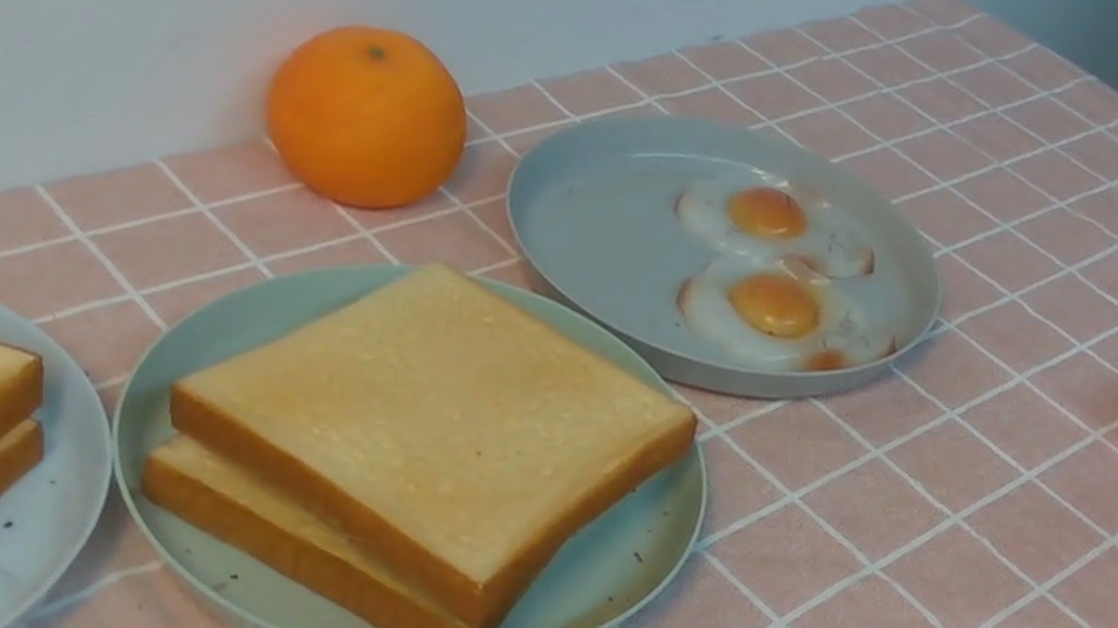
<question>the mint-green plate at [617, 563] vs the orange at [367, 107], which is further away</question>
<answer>the orange</answer>
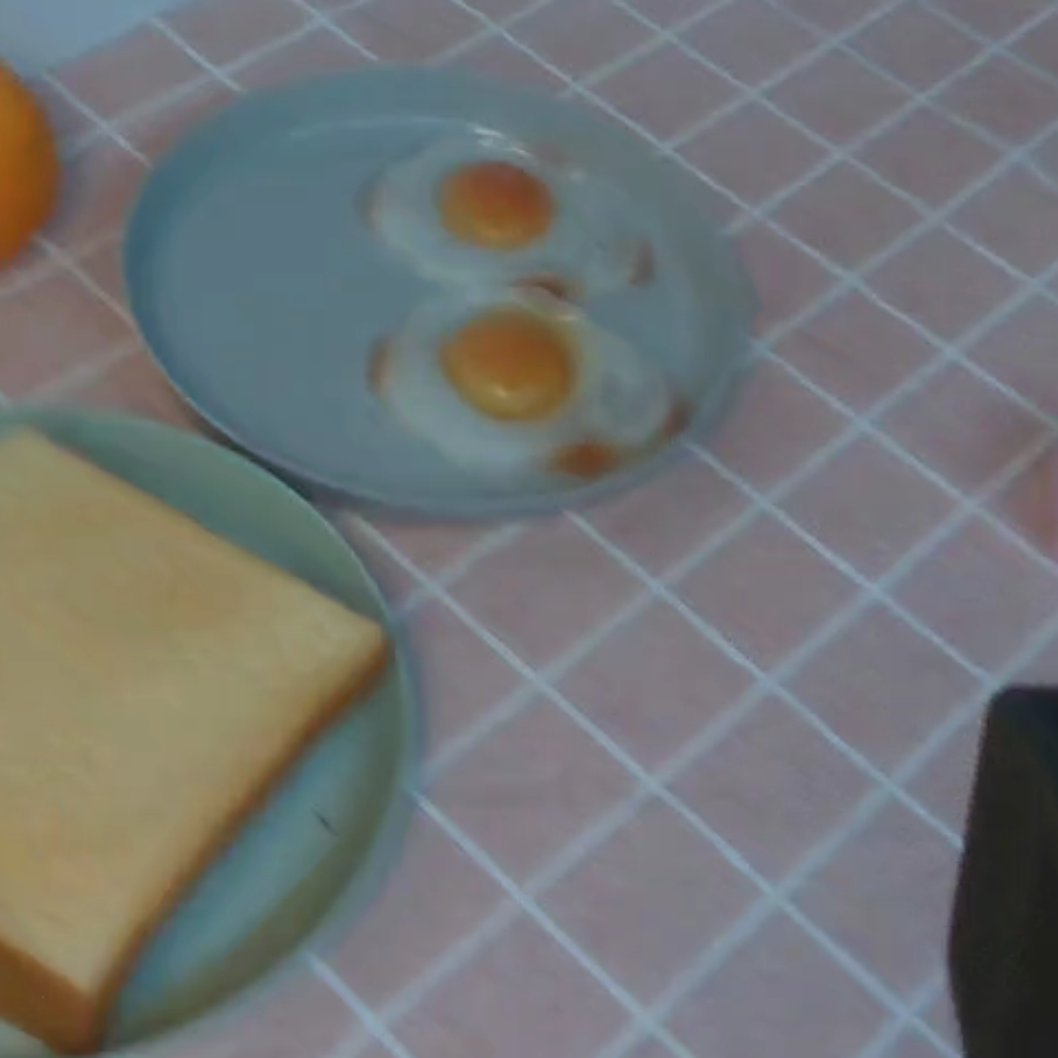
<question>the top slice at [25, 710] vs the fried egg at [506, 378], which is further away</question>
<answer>the fried egg</answer>
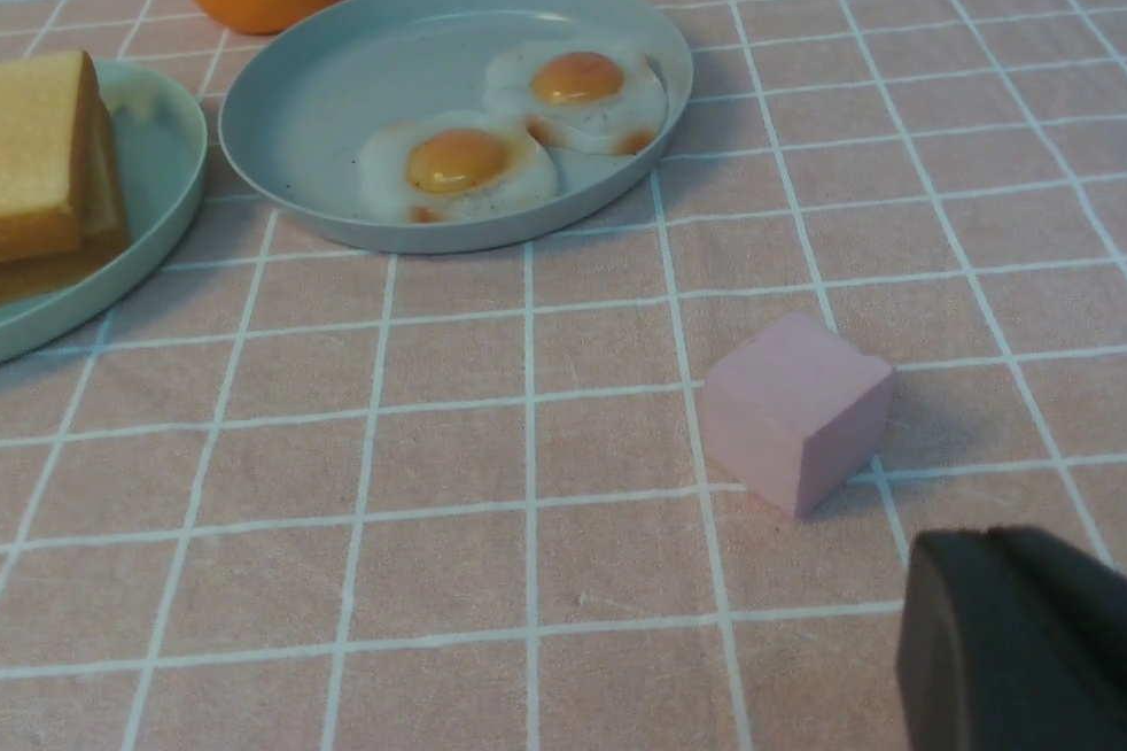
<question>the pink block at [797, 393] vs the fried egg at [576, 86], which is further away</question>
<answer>the fried egg</answer>
